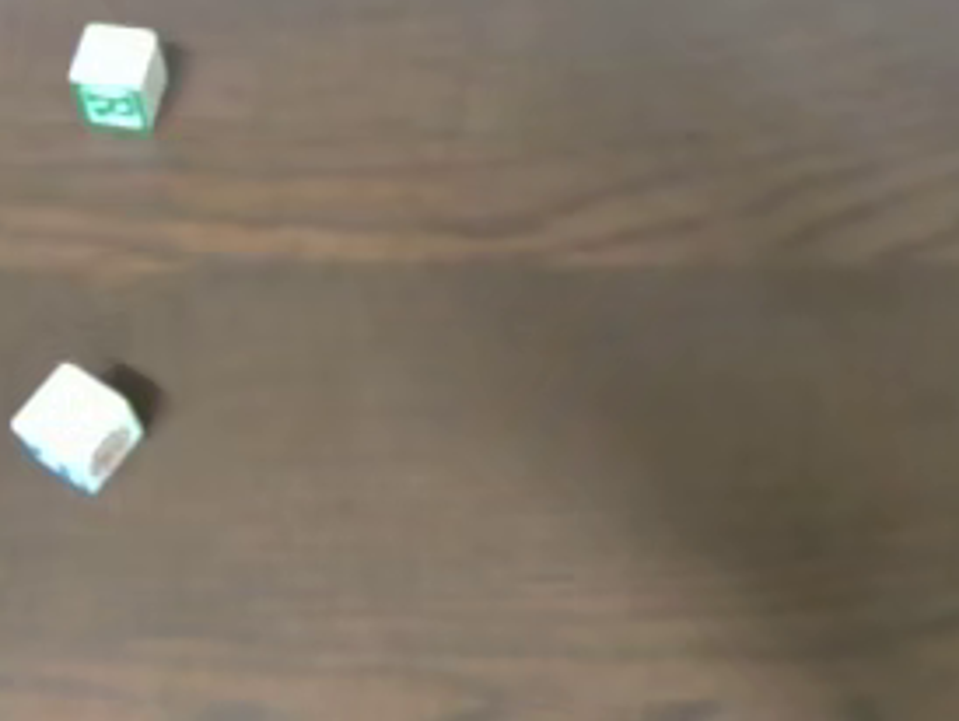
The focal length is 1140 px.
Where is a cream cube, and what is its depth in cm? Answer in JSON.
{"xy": [78, 421], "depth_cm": 40.4}
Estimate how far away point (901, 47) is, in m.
0.524
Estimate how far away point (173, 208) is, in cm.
47.7
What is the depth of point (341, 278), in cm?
46.5
